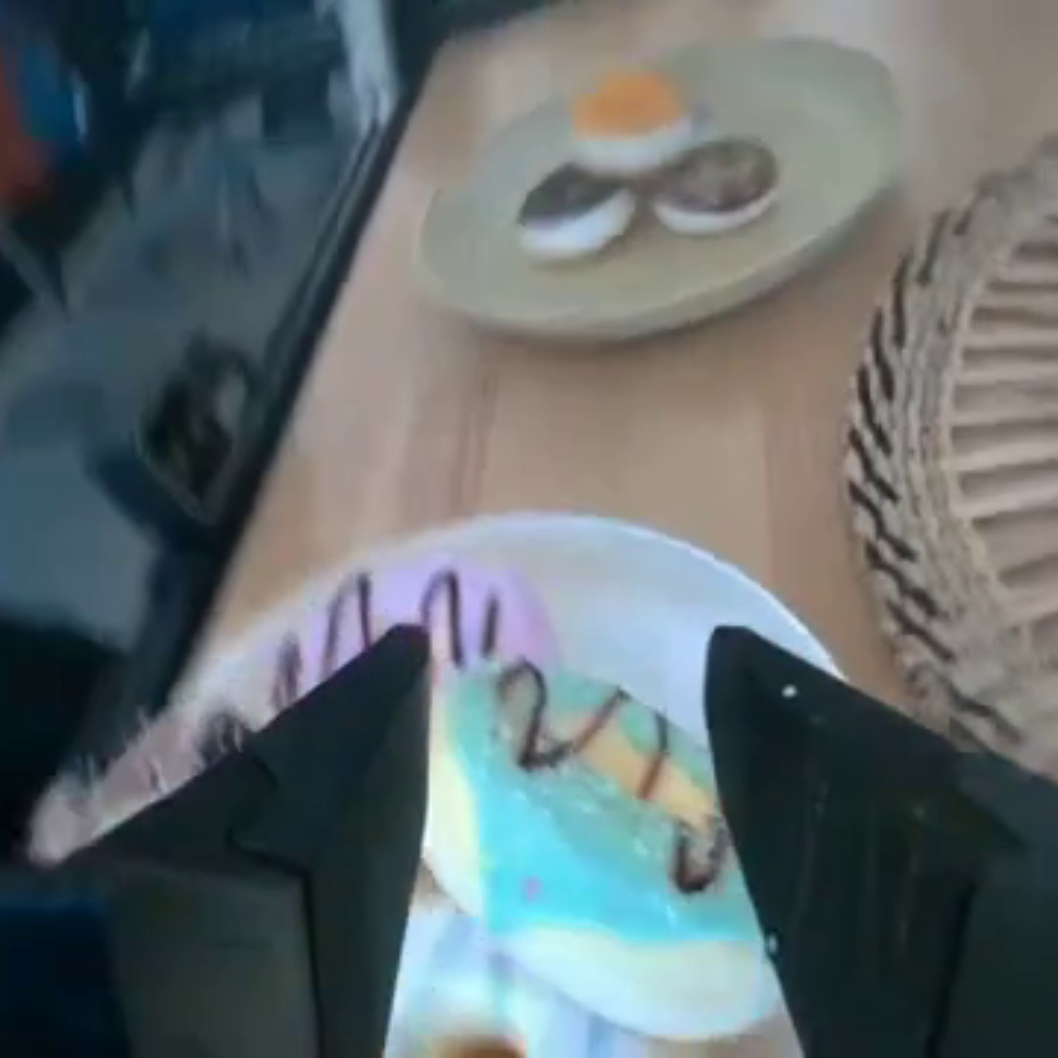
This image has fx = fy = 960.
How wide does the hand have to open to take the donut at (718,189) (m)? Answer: 0.046 m
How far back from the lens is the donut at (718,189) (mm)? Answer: 357 mm
